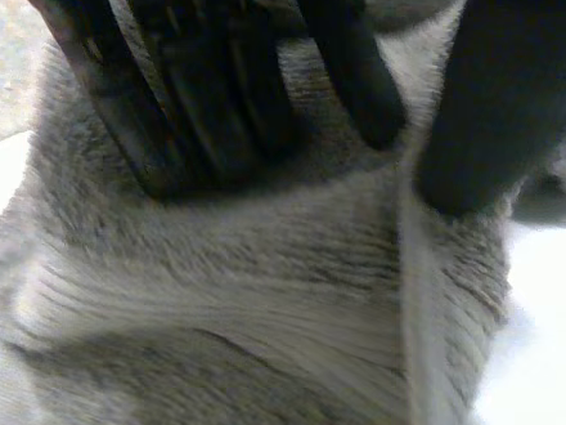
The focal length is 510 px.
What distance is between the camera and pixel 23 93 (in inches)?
23.98

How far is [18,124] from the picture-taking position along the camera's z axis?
61.5cm

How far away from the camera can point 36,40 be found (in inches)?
23.54

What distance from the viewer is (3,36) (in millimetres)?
583

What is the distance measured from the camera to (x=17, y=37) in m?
0.589

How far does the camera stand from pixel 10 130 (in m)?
0.614

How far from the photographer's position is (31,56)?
0.601 metres
